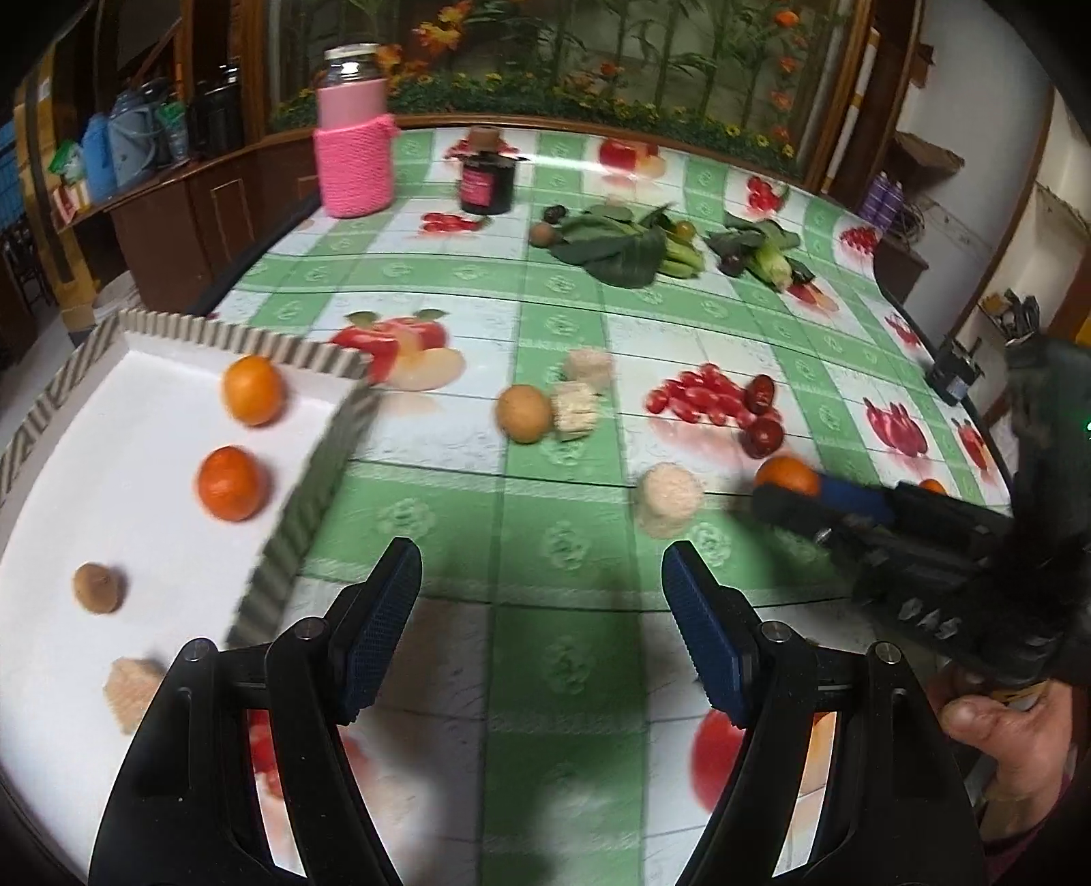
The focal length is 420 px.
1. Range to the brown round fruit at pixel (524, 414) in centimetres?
18.9 centimeters
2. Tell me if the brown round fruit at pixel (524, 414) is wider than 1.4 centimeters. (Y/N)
Y
